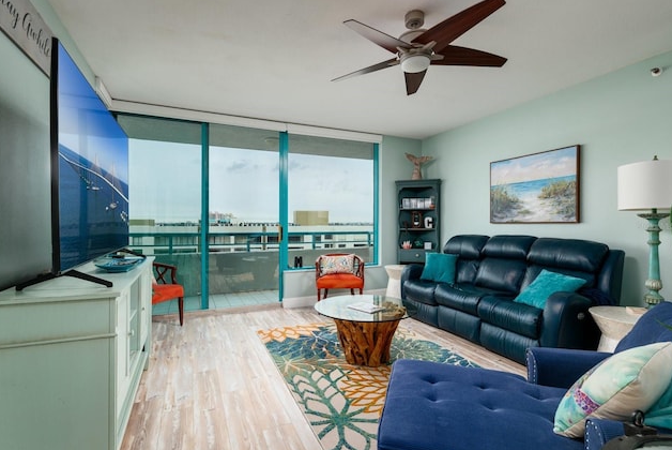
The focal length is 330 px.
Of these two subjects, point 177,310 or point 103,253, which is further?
point 177,310

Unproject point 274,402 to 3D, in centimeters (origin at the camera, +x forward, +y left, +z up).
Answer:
(219, 41, -117)

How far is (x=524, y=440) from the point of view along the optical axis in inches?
44.6

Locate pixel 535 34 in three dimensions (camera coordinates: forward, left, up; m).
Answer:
(2.45, -1.46, 1.39)

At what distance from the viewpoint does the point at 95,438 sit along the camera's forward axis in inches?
55.9

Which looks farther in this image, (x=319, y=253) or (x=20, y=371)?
(x=319, y=253)

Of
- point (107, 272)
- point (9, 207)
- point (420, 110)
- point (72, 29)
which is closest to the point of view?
point (9, 207)

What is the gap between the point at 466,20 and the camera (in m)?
1.87

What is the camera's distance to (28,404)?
1.33m

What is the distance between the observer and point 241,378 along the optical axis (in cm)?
252

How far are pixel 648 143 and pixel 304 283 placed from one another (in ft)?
13.1

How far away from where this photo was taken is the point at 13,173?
1619 millimetres

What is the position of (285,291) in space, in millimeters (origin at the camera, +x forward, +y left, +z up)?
(4678, 714, -940)

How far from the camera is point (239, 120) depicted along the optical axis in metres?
4.37

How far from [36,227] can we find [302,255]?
11.2 feet

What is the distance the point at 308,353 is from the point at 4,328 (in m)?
2.15

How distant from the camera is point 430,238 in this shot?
17.4 feet

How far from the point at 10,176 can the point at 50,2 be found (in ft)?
4.29

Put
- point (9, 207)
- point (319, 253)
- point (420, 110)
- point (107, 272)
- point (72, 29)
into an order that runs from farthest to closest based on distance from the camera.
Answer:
point (319, 253) → point (420, 110) → point (72, 29) → point (107, 272) → point (9, 207)

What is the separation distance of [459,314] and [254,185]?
10.2ft

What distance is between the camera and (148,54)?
275 centimetres

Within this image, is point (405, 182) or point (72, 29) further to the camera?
point (405, 182)

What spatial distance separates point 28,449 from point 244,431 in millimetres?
943
